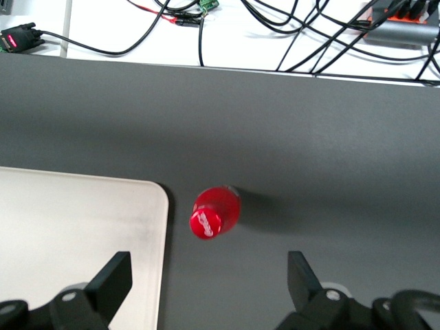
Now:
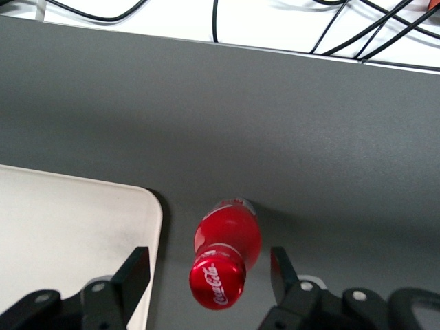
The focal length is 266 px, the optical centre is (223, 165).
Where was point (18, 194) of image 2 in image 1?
[54, 193]
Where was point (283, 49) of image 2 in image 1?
[254, 68]
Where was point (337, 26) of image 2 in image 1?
[294, 48]
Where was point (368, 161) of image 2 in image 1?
[323, 151]
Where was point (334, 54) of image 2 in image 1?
[294, 70]
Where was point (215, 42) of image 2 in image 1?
[201, 66]
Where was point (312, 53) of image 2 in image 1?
[277, 70]
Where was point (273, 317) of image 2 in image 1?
on the gripper
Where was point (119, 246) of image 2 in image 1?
[136, 229]
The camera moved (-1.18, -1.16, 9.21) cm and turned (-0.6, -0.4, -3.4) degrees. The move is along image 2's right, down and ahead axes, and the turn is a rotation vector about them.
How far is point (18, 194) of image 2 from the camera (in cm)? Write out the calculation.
Match in image 1: (54, 193)
Lens distortion: small
Without the rotation = (54, 193) rotated by (0.6, 0.4, 3.4) degrees = (55, 180)
Shift in x = 55 - 18 = 37 px
Pixels from centre = 55 - 223 = -168 px
Depth = (focal length × move right - pixels from centre × move ahead) / shift = (266 × (-1.18) - (-168) × 9.21) / 37 = (-313.88 - (-1547.28)) / 37 = 1233.4 / 37 = 33.3 cm
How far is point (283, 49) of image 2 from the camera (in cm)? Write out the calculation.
Match in image 1: (254, 68)
Lens distortion: small
Without the rotation = (254, 68) rotated by (0.6, 0.4, 3.4) degrees = (262, 67)
Shift in x = 262 - 283 = -21 px
Pixels from centre = 262 - 223 = 39 px
Depth = (focal length × move right - pixels from centre × move ahead) / shift = (266 × (-1.18) - 39 × 9.21) / (-21) = (-313.88 - 359.19) / (-21) = -673.07 / (-21) = 32.1 cm
